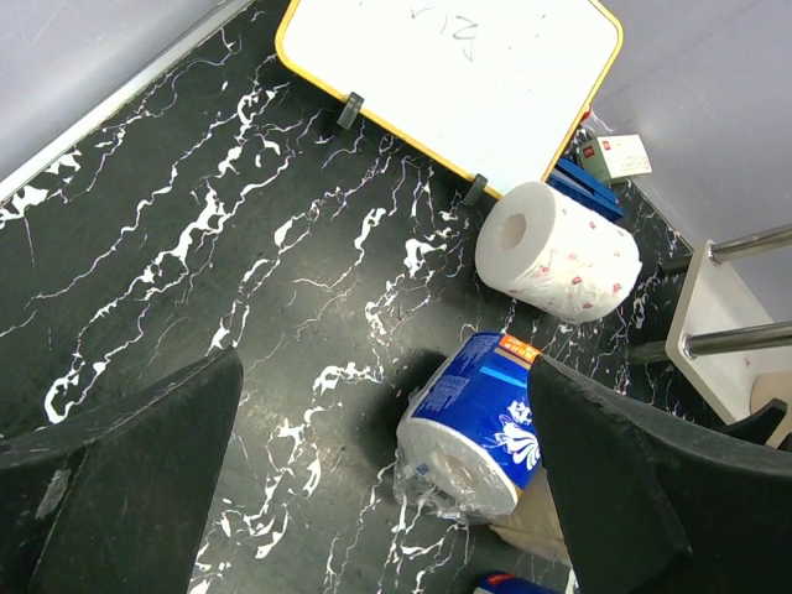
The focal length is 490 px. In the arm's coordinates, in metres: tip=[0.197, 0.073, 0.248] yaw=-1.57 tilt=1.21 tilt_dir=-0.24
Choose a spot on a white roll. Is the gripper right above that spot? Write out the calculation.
White roll: at (548, 253)
Spot straight below the gripper: (211, 401)
Gap right in the picture ~ 0.245 m
Gap up in the picture ~ 0.129 m
Picture right, in the arm's axes = (cos(yaw), sin(yaw)) = (cos(-1.57), sin(-1.57)) = (0.001, -1.000)
Picture up, in the arm's axes = (-sin(yaw), cos(yaw)) = (1.000, 0.001)
Move = gap right * picture right + gap up * picture up = 0.245 * (0.001, -1.000) + 0.129 * (1.000, 0.001) = (0.129, -0.245) m
New position = tip + move = (0.197, 0.073) + (0.129, -0.245) = (0.326, -0.172) m
Distance to move = sqrt(0.129**2 + (-0.245)**2) = 0.277 m
Lined up (within 0.02 m)? 0.277 >= 0.02, so no
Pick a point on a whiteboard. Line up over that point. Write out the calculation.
Whiteboard: at (485, 83)
Spot straight below the gripper: (211, 401)
Gap right in the picture ~ 0.203 m
Gap up in the picture ~ 0.300 m
Picture right, in the arm's axes = (cos(yaw), sin(yaw)) = (cos(-1.57), sin(-1.57)) = (0.001, -1.000)
Picture up, in the arm's axes = (-sin(yaw), cos(yaw)) = (1.000, 0.001)
Move = gap right * picture right + gap up * picture up = 0.203 * (0.001, -1.000) + 0.300 * (1.000, 0.001) = (0.300, -0.203) m
New position = tip + move = (0.197, 0.073) + (0.300, -0.203) = (0.497, -0.130) m
Distance to move = sqrt(0.300**2 + (-0.203)**2) = 0.362 m
Lined up to begin with (within 0.02 m)? 0.362 >= 0.02, so no
